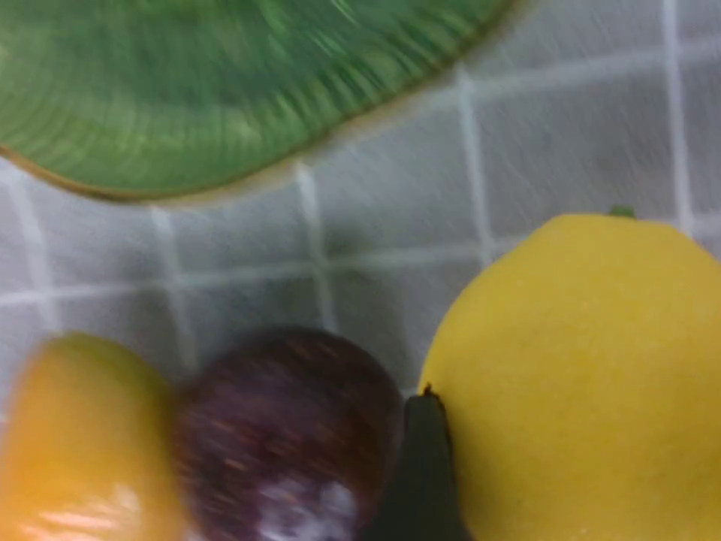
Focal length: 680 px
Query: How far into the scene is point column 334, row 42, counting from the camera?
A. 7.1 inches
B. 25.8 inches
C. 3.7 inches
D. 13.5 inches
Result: A
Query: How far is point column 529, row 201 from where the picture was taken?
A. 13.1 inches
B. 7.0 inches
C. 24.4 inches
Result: B
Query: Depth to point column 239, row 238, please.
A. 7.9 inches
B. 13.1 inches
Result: A
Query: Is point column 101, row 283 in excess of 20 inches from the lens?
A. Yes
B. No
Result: B
